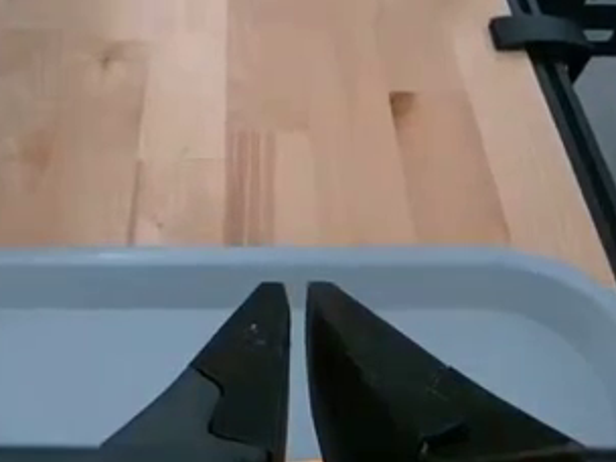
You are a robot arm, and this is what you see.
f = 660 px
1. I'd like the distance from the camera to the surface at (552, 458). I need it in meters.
0.040 m.
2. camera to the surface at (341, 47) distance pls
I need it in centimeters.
40.5 cm.
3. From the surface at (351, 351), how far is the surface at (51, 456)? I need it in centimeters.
5.0 cm.
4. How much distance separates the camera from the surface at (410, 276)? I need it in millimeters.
302 mm.
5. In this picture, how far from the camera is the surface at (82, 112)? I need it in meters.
0.357 m.
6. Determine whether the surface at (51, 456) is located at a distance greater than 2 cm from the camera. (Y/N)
Y.
